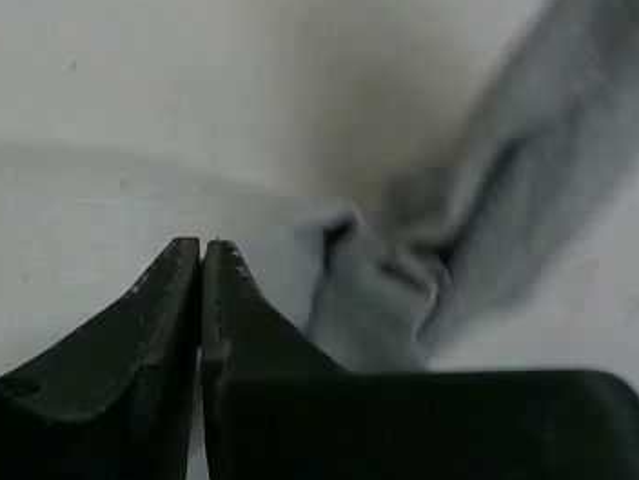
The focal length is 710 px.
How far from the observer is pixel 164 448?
92mm

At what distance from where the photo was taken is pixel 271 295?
0.36m

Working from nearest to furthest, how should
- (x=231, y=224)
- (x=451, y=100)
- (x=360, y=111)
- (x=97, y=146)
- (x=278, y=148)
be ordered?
(x=97, y=146), (x=231, y=224), (x=278, y=148), (x=360, y=111), (x=451, y=100)

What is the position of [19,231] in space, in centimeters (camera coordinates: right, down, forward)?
(-13.3, -0.3, 30.0)

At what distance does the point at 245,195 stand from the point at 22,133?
4.59 inches

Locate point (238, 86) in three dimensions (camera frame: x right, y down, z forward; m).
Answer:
(-0.044, -0.084, 0.379)

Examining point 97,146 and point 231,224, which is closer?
point 97,146

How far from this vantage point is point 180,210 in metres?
0.35

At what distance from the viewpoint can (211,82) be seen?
37.0cm

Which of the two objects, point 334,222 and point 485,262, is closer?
point 485,262

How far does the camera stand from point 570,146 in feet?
0.97

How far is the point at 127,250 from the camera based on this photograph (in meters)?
0.33

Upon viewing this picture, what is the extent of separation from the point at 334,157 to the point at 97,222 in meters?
0.14

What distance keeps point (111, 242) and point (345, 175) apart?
0.14 meters

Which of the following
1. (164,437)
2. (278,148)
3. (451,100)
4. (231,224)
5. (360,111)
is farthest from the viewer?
(451,100)

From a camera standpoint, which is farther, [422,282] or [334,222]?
[334,222]

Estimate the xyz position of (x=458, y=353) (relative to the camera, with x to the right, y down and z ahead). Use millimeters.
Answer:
(77, 64, 423)

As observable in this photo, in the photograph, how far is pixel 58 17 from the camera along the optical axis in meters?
0.33

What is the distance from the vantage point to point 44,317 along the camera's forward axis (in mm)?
299

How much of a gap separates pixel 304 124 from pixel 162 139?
87 millimetres

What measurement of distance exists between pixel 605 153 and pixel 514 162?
0.112 feet

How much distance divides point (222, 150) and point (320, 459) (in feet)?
1.11

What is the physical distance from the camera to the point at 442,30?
0.48 m
